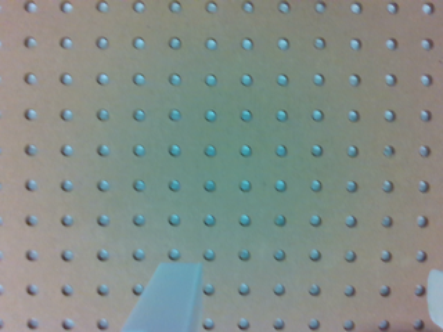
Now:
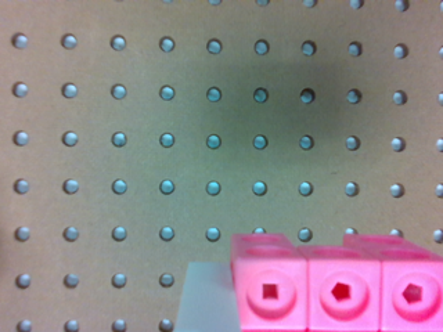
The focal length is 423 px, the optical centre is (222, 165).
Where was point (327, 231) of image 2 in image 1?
out of view
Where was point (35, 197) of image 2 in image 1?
out of view
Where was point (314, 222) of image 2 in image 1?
out of view
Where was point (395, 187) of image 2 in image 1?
out of view
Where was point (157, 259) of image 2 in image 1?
out of view
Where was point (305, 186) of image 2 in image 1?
out of view
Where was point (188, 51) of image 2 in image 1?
[332, 262]
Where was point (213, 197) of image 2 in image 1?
out of view
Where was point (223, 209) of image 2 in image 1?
out of view
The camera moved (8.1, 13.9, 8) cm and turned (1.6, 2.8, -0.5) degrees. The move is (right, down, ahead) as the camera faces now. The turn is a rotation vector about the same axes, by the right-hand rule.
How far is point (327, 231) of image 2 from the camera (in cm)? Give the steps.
Same point in image 1: out of view, so can't triangulate
Depth by eye ≈ 23.5 cm
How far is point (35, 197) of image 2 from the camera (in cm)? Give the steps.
Same point in image 1: out of view, so can't triangulate
Depth by eye ≈ 22.6 cm
